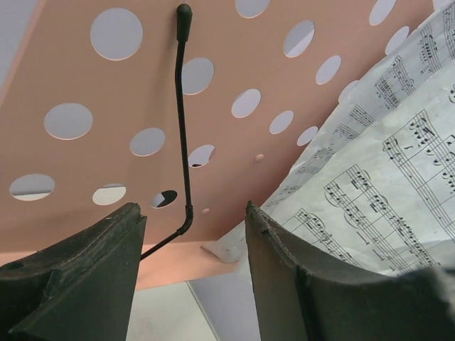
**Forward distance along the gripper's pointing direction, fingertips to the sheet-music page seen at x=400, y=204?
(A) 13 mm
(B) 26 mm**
(B) 26 mm

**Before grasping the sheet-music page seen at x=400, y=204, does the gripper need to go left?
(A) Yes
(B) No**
(B) No

